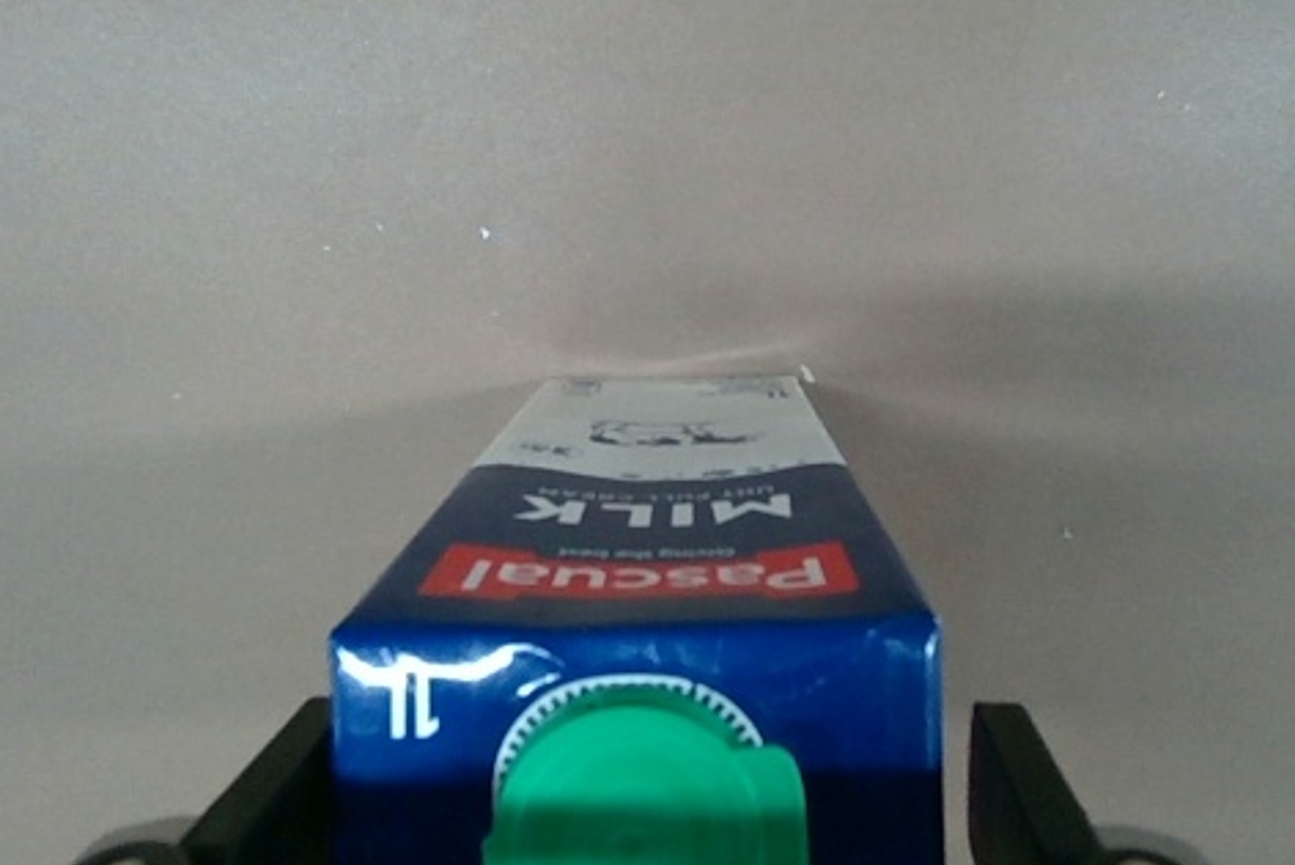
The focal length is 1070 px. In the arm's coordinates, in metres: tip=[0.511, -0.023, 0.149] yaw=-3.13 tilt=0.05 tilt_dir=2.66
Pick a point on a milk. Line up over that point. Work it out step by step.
Milk: pixel (640, 613)
Where the gripper would land: (666, 768)
Error right in the image ≈ -0.002 m
Error up in the image ≈ 0.036 m
Image right, in the arm's axes = (cos(yaw), sin(yaw)) = (cos(-3.13), sin(-3.13)) = (-1.000, -0.012)
Image up, in the arm's axes = (-sin(yaw), cos(yaw)) = (0.012, -1.000)
Move = error right × image right + error up × image up = -0.002 × (-1.000, -0.012) + 0.036 × (0.012, -1.000) = (0.002, -0.036) m
New position = tip + move = (0.511, -0.023) + (0.002, -0.036) = (0.513, -0.059) m
Length of the move = √(0.002² + (-0.036)²) = 0.036 m
Already lined up (within 0.02 m)? 0.036 ≥ 0.02, so no
